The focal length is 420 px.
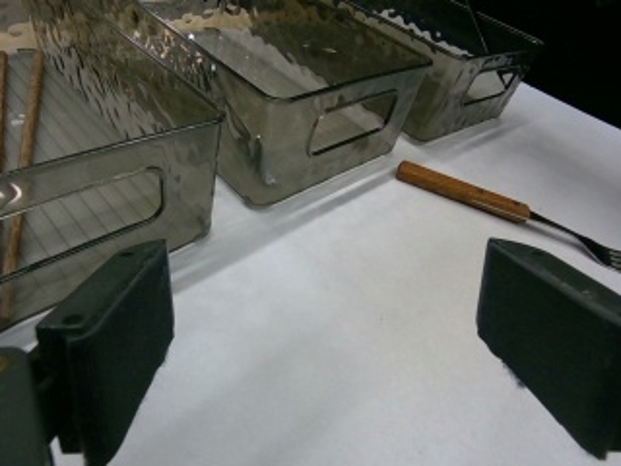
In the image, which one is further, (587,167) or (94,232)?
(587,167)

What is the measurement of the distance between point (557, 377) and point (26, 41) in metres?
0.418

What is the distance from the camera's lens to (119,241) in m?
0.187

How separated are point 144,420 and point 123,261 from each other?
105mm

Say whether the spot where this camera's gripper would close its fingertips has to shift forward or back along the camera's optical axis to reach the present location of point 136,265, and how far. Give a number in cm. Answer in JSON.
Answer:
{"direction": "back", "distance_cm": 3.1}

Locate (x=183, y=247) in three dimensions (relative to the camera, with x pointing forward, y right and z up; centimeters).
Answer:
(22.7, -7.0, -0.8)

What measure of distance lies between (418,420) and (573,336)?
0.132 metres

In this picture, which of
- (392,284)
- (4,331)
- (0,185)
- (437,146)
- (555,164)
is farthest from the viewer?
(555,164)

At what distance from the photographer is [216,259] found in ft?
0.744

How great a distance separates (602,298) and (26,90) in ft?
1.177

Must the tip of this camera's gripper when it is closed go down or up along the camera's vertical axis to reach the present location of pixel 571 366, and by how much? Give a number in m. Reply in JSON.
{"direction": "down", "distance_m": 0.017}

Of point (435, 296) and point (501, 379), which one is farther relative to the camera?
point (435, 296)

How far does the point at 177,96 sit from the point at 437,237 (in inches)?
7.26

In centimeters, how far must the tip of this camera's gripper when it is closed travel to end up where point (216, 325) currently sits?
10.6

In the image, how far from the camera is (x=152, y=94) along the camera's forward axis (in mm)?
228

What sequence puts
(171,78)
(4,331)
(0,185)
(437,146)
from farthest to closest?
1. (437,146)
2. (171,78)
3. (4,331)
4. (0,185)

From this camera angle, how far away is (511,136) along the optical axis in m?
0.423

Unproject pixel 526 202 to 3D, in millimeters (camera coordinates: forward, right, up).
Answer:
(343, 173, 24)

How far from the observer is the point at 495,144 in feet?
1.324

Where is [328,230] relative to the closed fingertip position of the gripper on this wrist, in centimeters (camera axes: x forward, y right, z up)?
(15.2, 0.6, 0.8)

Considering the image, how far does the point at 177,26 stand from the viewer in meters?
0.424

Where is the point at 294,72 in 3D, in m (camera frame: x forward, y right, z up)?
(0.405, -0.016, 0.155)

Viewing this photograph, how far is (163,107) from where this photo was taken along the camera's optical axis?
0.737 feet

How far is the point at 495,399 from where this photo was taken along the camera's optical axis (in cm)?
20.5

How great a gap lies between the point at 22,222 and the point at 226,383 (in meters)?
0.137

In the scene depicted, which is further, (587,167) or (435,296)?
(587,167)

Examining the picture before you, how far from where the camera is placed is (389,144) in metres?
0.333
